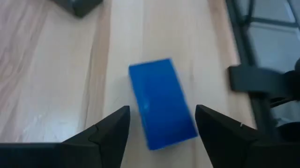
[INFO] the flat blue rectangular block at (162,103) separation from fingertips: 0.007 meters
